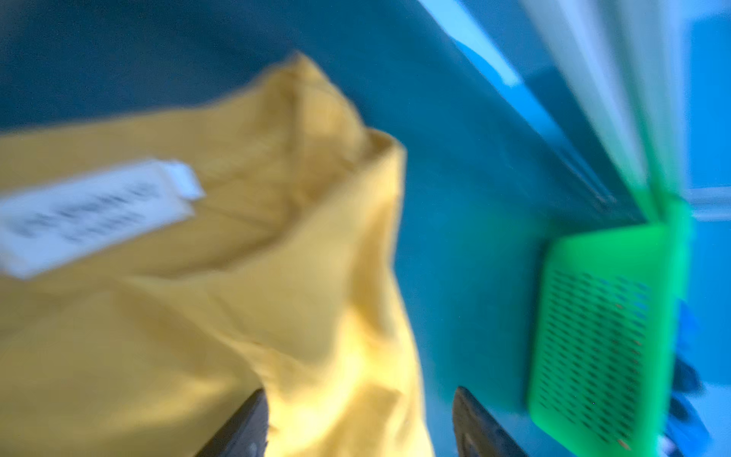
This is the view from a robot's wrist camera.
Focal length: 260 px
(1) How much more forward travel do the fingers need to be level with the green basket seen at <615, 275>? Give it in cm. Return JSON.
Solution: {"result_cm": 13.0}
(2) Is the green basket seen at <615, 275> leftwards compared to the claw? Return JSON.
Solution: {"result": false}
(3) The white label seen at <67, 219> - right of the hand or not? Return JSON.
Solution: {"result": false}
